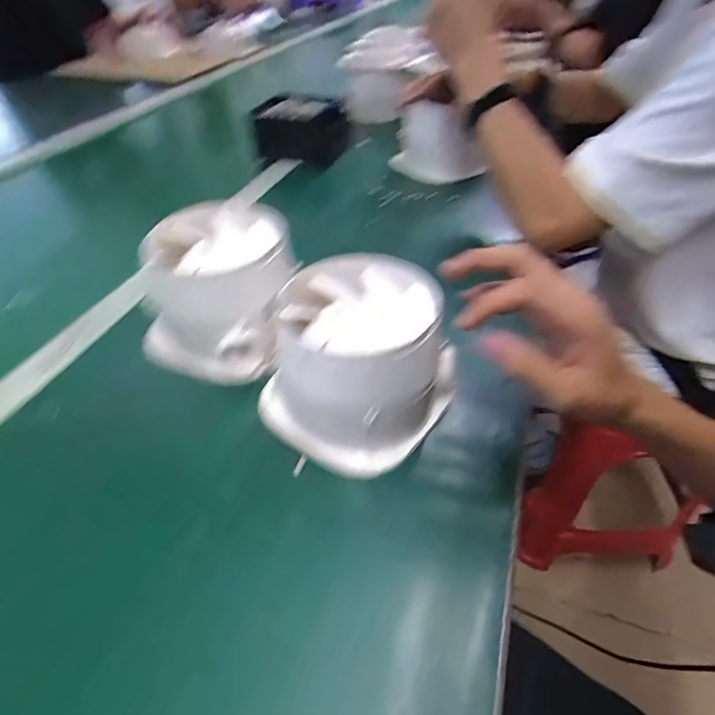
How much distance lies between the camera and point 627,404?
0.971 ft

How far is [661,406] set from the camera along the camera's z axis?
297 mm

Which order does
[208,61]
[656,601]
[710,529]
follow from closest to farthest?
[710,529]
[656,601]
[208,61]

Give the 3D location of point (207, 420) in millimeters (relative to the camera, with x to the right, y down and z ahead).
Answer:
(-134, 56, 416)

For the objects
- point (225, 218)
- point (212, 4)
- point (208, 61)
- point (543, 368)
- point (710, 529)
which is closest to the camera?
point (543, 368)

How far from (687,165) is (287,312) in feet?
1.29

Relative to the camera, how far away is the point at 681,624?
2.906 feet

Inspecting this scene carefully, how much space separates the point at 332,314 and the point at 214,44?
1.33 meters

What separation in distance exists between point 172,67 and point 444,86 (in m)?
1.18

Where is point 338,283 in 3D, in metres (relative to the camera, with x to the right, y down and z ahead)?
(-0.015, -0.057, 0.361)

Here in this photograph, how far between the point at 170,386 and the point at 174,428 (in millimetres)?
39

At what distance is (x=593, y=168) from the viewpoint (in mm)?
474

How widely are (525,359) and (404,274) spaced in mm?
116

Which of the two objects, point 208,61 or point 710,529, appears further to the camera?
point 208,61

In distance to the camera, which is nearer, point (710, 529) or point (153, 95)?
point (710, 529)

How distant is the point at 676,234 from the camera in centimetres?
49.6

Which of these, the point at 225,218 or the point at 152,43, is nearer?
the point at 225,218

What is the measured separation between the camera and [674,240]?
503 mm

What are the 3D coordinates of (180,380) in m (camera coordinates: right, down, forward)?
(-0.160, 0.021, 0.422)

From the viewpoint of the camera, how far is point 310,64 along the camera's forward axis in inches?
60.54

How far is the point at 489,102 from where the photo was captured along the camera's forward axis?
564 mm

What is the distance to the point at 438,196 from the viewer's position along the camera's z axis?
64.3cm

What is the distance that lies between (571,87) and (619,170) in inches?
17.15
